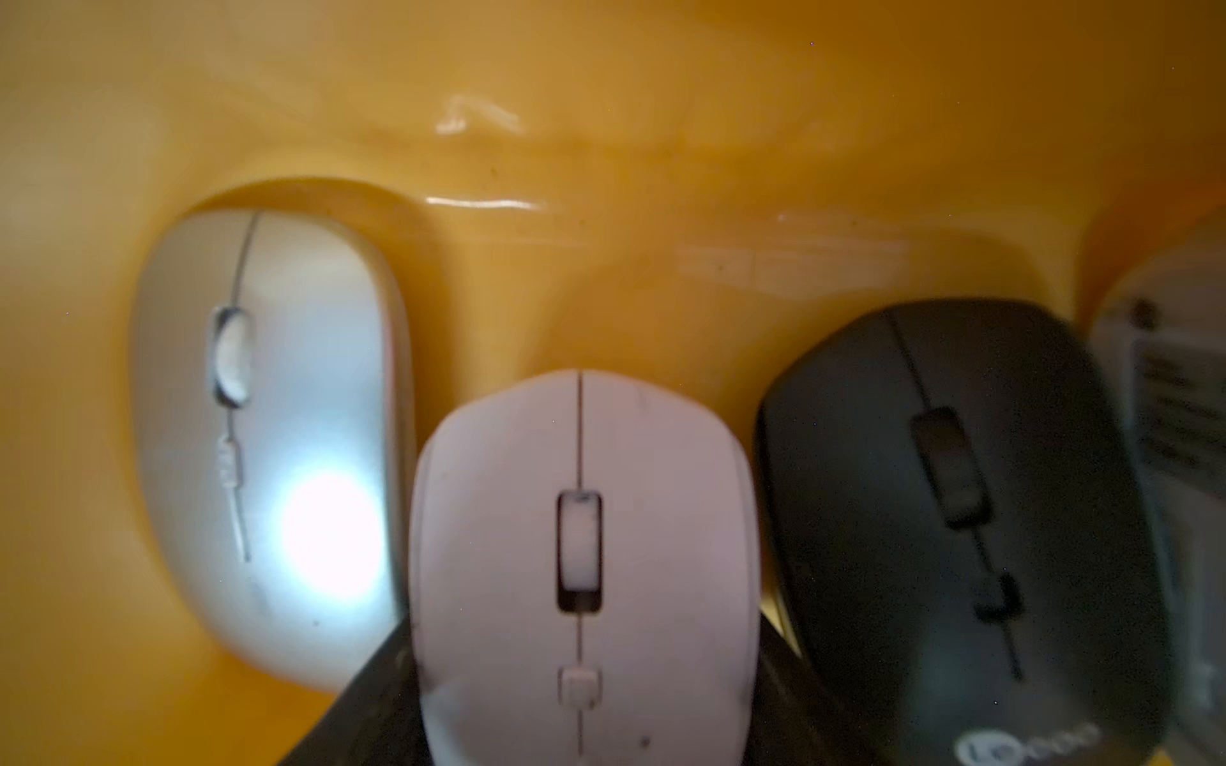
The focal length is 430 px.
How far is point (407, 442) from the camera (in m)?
0.09
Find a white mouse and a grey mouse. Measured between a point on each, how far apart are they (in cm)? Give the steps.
White mouse: at (585, 522), depth ≈ 7.6 cm
Grey mouse: at (270, 328), depth ≈ 8.5 cm
Gap across the image ≈ 7.0 cm
Depth gap = 8.5 − 7.6 = 0.9 cm
Distance = √(gap across the image² + depth gap²) = √(7.0² + 0.9²) = 7.1 cm
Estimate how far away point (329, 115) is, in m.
0.08
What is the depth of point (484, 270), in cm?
9.1
